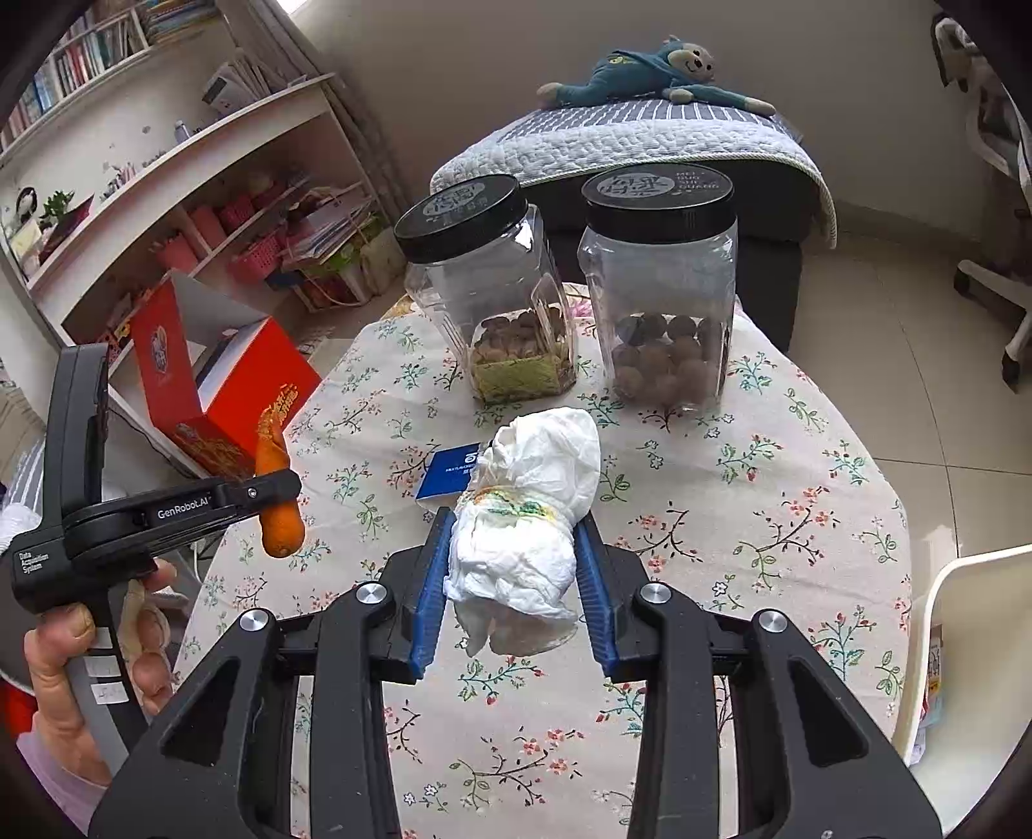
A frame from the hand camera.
### Does the crumpled white tissue wad fit in 0.07 metres of space side to side? (Y/N)
Y

